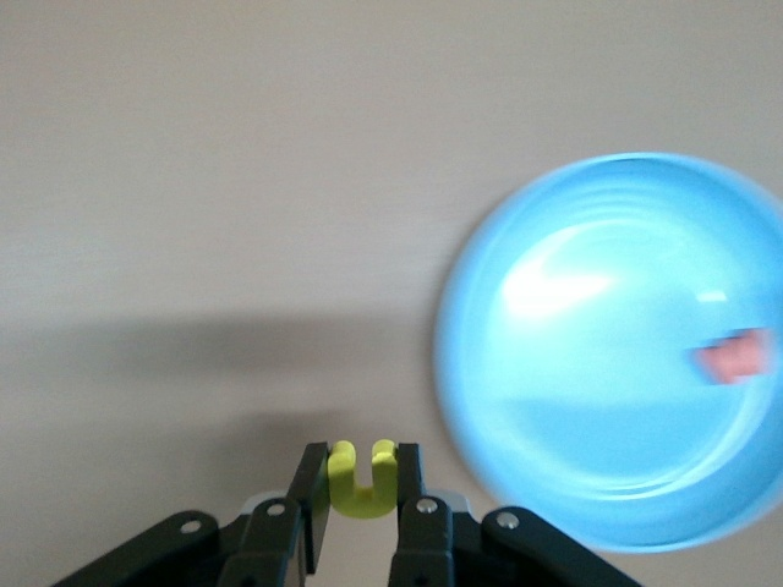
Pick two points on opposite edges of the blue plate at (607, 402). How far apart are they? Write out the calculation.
True size ≈ 19.4 cm
Edges: (609, 157), (609, 548)
Size in the image = 548 - 157 = 391 px
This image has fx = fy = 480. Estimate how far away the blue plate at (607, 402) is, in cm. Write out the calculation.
Depth = focal length · true size / size in the image = 480 · 19.4 / 391 = 23.8 cm
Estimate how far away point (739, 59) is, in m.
0.26
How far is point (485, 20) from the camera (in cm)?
25.7
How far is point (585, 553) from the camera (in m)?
0.10
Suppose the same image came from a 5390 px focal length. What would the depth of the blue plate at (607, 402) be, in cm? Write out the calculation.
Depth = focal length · true size / size in the image = 5390 · 19.4 / 391 = 267.4 cm
